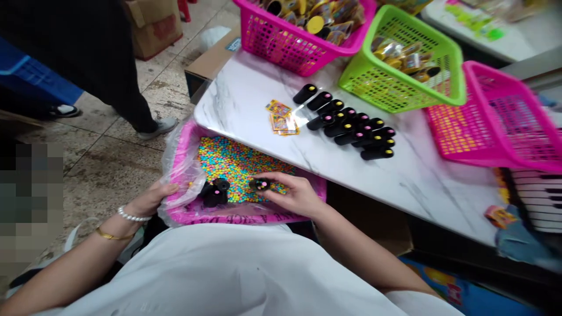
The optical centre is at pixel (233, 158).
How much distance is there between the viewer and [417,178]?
324 mm

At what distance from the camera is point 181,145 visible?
25.0 centimetres

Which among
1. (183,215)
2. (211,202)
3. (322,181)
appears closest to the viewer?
(183,215)

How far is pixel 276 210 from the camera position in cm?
30.6

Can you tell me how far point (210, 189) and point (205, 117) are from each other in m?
0.193

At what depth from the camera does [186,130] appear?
0.830 feet

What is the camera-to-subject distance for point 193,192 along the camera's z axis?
9.56 inches

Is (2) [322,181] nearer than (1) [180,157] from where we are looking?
No

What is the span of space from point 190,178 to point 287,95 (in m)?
0.312

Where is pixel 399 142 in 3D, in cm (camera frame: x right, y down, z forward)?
(41.5, -5.3, 34.4)

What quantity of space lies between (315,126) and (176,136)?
28.3cm

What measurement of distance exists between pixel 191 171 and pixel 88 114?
43.76 inches

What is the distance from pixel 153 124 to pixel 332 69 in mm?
814

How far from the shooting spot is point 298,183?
9.32 inches

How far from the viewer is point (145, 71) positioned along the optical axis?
3.250ft

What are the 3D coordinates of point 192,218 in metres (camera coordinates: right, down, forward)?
(-0.069, 0.132, 0.227)

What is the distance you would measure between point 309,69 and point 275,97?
0.115 meters

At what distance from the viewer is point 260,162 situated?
371 mm

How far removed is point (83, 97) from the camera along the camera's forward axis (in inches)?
34.45

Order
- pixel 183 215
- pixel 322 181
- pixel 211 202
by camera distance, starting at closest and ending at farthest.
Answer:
pixel 183 215 < pixel 211 202 < pixel 322 181

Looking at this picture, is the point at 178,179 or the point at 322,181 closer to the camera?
the point at 178,179

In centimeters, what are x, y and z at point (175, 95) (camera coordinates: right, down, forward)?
(-43.6, -61.8, 102.5)
